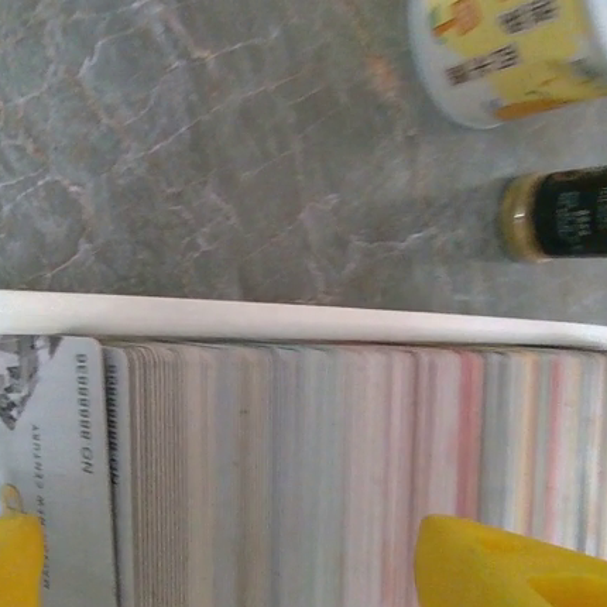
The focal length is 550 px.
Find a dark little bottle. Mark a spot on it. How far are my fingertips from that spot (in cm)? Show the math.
Where the fingertips would meet: at (232, 541), depth ≈ 9.3 cm
Dark little bottle: at (592, 212), depth ≈ 20.7 cm
Forward = object depth - fingertip depth = 20.7 - 9.3 = 11.4 cm
Right of the fingertips ≈ 13.7 cm
Down from the fingertips ≈ -8.1 cm
Total distance = √(forward² + right² + down²) = √(11.4² + 13.7² + (-8.1)²) = 19.6 cm
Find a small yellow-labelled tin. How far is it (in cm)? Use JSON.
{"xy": [521, 48], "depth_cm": 18.0}
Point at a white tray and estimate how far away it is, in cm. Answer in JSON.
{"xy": [198, 315], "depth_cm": 12.8}
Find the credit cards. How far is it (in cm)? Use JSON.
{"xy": [338, 494], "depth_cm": 13.4}
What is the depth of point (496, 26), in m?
0.181
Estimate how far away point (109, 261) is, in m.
0.159
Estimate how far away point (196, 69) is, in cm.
16.7
